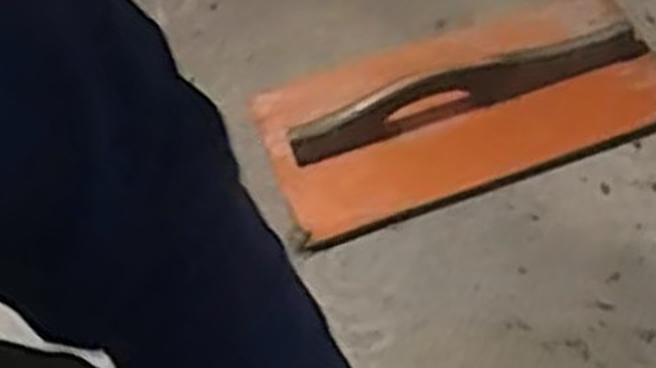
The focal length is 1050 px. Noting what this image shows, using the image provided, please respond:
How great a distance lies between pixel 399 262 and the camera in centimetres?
78.0

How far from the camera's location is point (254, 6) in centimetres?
101.4

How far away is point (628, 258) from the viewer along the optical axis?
0.750m

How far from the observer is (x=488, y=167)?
0.815 metres

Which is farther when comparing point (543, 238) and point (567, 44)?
point (567, 44)

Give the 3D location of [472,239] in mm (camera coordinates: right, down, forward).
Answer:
(108, 42, 785)

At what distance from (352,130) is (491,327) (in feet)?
0.635

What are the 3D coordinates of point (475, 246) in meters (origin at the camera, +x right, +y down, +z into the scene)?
(0.109, 0.046, 0.781)

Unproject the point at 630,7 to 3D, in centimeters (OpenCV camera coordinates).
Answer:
(27.1, -15.9, 91.9)

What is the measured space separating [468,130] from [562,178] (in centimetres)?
8.4

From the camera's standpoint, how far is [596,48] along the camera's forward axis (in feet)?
2.805

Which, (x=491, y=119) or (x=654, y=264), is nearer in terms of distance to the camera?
(x=654, y=264)

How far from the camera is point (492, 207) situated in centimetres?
80.1

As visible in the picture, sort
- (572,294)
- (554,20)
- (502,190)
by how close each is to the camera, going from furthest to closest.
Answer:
1. (554,20)
2. (502,190)
3. (572,294)

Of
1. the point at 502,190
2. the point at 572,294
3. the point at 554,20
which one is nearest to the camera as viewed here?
the point at 572,294

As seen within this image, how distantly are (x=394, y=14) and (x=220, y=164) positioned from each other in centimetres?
58.4

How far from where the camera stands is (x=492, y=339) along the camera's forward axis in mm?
727

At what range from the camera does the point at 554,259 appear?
755 millimetres

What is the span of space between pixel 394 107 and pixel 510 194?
0.387ft

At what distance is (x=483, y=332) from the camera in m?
0.731

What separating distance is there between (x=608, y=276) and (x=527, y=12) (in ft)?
0.952

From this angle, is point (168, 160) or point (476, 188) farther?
point (476, 188)

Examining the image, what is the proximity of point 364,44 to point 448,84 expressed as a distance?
11.8cm
